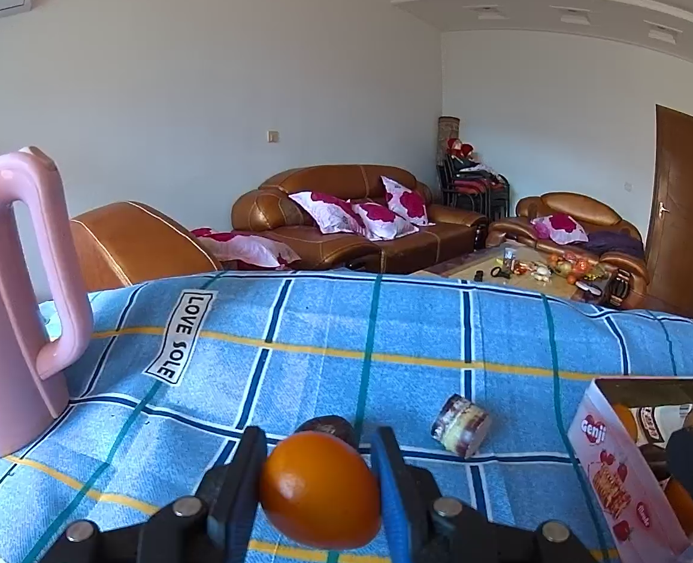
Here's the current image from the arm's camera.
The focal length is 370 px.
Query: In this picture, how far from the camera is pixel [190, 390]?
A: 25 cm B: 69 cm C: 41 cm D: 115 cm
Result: A
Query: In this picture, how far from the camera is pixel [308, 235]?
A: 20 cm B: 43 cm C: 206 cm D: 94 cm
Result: C
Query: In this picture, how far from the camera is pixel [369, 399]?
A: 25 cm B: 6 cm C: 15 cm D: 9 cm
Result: A
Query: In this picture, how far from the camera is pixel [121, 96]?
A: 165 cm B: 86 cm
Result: A
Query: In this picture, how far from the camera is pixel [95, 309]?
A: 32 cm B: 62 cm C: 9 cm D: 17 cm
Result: A
